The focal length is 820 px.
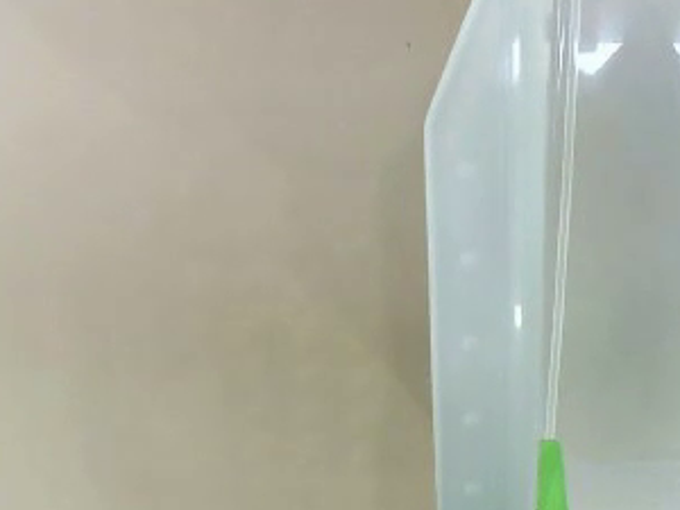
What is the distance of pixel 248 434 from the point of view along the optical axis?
22.3cm

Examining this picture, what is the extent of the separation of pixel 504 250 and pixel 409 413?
120 mm

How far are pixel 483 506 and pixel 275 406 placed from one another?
0.12m

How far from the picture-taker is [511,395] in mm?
98

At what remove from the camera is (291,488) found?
0.23 metres

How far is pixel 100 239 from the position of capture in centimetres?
21.4

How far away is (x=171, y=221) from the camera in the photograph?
205mm

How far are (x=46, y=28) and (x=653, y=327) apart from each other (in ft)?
0.55

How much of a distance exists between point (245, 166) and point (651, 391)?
11.0 centimetres

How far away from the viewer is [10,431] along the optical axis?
0.827 ft

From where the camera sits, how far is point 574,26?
0.16 m

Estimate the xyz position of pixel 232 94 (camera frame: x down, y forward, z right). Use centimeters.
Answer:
(-3.7, 18.9, -2.6)

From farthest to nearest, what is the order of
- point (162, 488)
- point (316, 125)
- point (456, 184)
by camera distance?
1. point (162, 488)
2. point (316, 125)
3. point (456, 184)

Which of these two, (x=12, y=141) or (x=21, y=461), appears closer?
(x=12, y=141)

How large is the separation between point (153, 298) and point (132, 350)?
19mm

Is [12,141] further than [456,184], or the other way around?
[12,141]

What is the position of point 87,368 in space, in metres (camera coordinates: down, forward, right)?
(0.032, 0.231, -0.074)

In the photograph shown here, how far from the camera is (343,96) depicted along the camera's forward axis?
181mm

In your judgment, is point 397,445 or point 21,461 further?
point 21,461

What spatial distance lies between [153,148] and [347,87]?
53 mm

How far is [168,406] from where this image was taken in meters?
0.23

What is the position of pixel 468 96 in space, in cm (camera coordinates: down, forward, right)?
(-1.8, 9.1, 1.4)

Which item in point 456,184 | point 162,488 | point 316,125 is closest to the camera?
point 456,184
